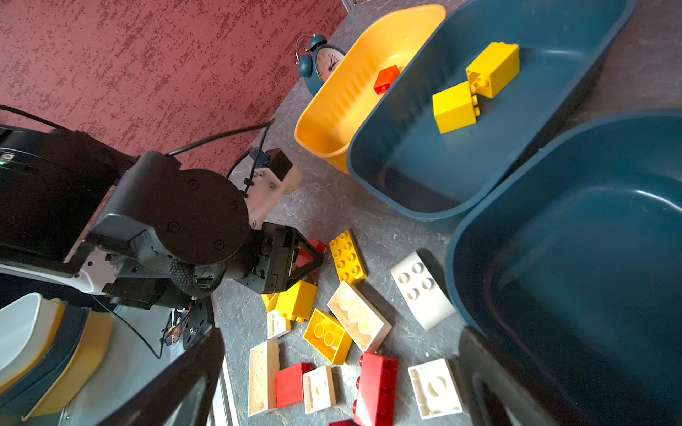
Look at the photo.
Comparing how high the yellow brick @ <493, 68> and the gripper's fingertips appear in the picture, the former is higher.
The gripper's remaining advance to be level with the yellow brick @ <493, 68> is 22.5 cm.
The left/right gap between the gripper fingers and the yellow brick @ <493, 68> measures 17.0 cm to the right.
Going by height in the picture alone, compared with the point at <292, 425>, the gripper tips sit higher.
